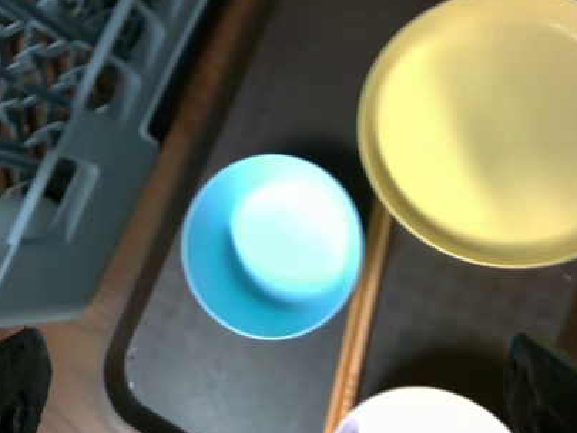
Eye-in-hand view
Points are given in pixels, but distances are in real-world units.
Please give distance of point (140, 168) from point (288, 361). Reply in plain English.
The 3D distance between point (140, 168) and point (288, 361) comes to 18.6 cm.

Q: distance between point (63, 257) and point (274, 83)? Reply in plain English.
The real-world distance between point (63, 257) and point (274, 83) is approximately 20.4 cm.

From the camera's point of view, is point (274, 83) or point (405, 416) farther away? Reply in plain English.
Of the pair point (405, 416) and point (274, 83), the one farther out is point (274, 83).

